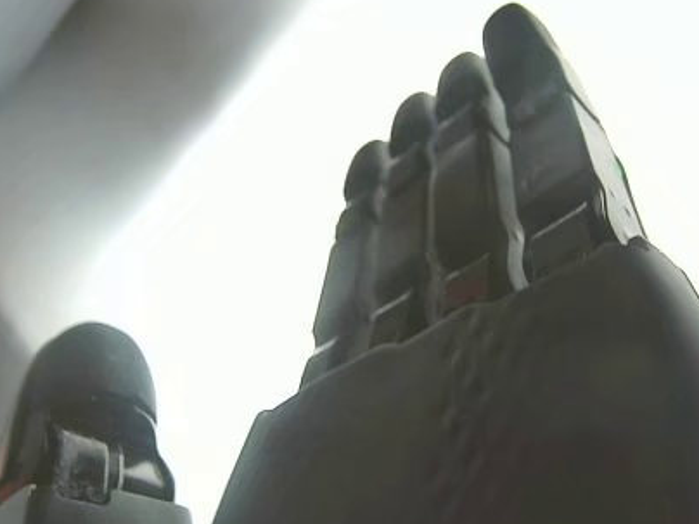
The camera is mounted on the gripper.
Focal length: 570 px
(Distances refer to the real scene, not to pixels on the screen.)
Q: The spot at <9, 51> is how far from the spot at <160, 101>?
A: 8.7 cm
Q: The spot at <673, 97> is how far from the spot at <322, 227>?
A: 22.0 cm
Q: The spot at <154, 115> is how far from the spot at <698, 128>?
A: 32.7 cm
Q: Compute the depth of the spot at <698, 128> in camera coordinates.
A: 30.4 cm
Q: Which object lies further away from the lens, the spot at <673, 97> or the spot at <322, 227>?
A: The spot at <322, 227>
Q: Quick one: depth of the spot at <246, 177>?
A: 38.2 cm
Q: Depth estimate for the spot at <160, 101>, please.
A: 37.1 cm
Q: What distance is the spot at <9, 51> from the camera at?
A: 34.0 cm
